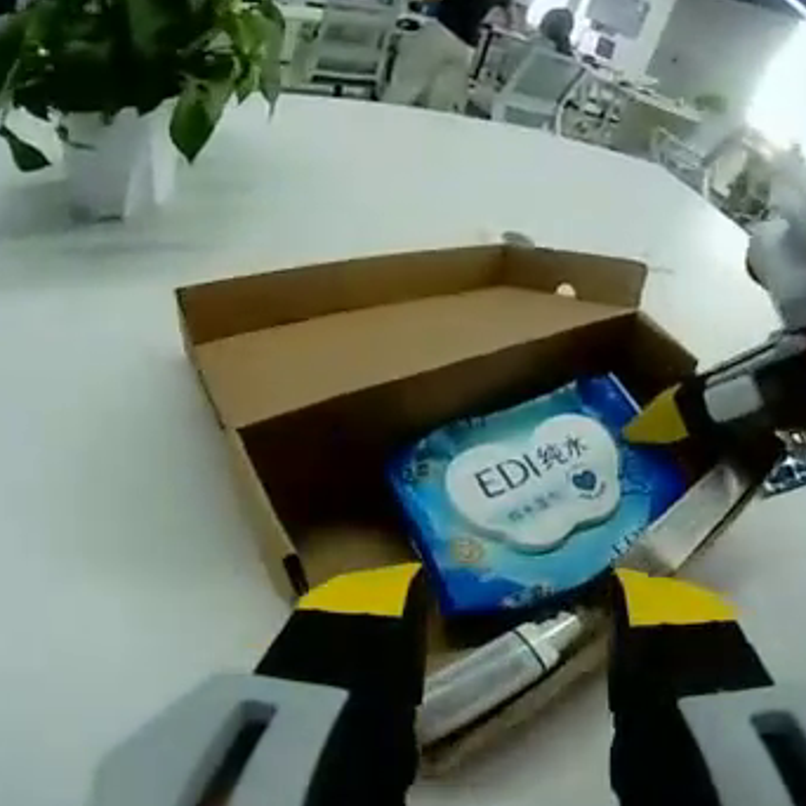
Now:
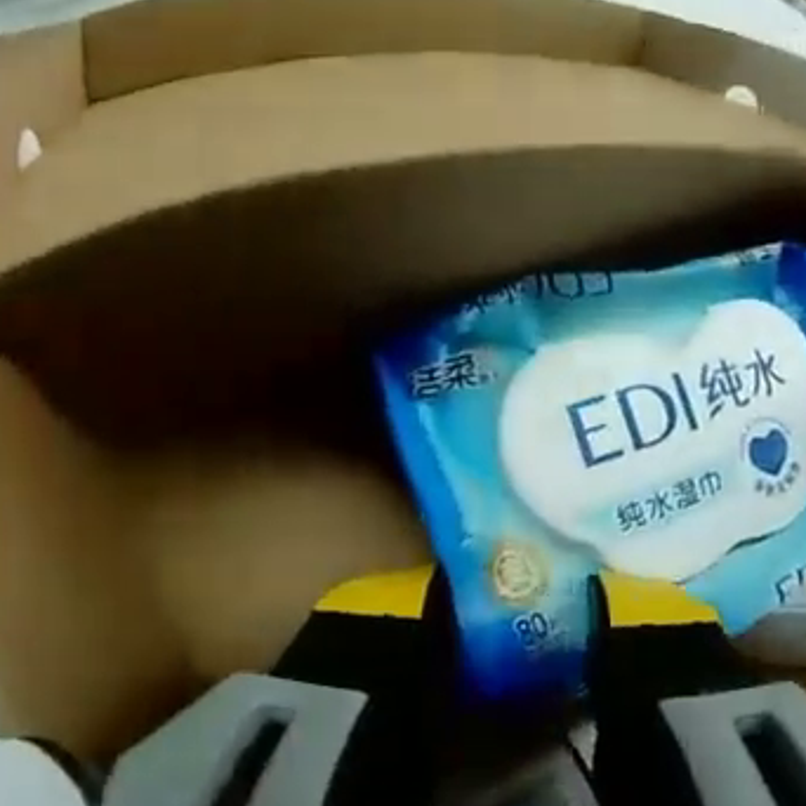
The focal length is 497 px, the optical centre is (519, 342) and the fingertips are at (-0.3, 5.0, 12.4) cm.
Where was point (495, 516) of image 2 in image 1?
[449, 526]
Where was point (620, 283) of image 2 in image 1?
[489, 420]
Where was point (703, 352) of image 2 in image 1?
[537, 442]
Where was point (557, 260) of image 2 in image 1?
[460, 410]
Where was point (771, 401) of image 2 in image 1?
[581, 458]
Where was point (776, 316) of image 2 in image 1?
[578, 419]
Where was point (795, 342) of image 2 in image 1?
[593, 429]
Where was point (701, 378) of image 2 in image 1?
[538, 454]
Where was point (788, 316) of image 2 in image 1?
[587, 417]
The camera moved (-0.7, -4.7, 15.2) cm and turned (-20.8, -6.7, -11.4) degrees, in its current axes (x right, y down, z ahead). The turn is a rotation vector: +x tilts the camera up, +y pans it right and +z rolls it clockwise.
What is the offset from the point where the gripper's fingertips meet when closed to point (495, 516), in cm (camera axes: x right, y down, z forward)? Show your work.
Match in image 1: (449, 526)
Lens distortion: small
With the camera's turn undone = (449, 526) rotated by (20.8, 6.7, 11.4) degrees = (495, 327)
Shift in y = 327 − 516 = -189 px
Pixels from centre = 327 − 342 = -15 px
Depth = (focal length × move down − pixels from centre × move ahead) / shift = (497 × (-4.7) − (-15) × 15.2) / (-189) = (-2335.9 − (-228)) / (-189) = -2107.9 / (-189) = 11.2 cm
Right of the camera ≈ -0.6 cm
Down from the camera ≈ 4.1 cm
From the fingertips = (right, down, depth) − fingertips = (-0.6, 4.1, 11.2) − (-0.3, 5.0, 12.4) = (-0.3, -0.9, -1.2) cm
If I closed now, would that point be between the fingertips? yes
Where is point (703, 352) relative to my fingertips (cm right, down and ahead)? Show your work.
Match in image 1: (537, 442)
Lens distortion: too large to triangulate
Depth ≈ 13.7 cm
Right of the camera ≈ 5.3 cm
Down from the camera ≈ 0.3 cm
From the fingertips = (right, down, depth) − fingertips = (5.3, 0.3, 13.7) − (-0.3, 5.0, 12.4) = (5.6, -4.7, 1.3) cm
If I closed now, would that point be between the fingertips? no
